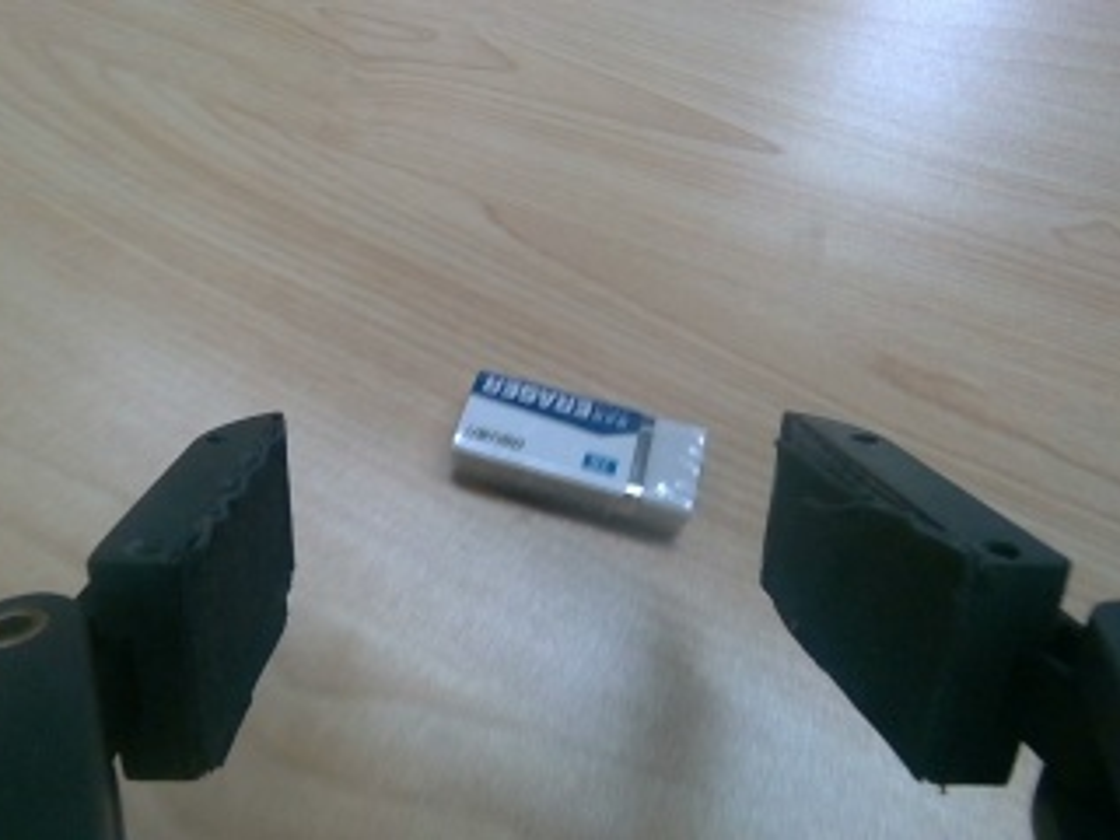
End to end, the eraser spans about 4.2 cm.
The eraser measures 1.9 cm across.
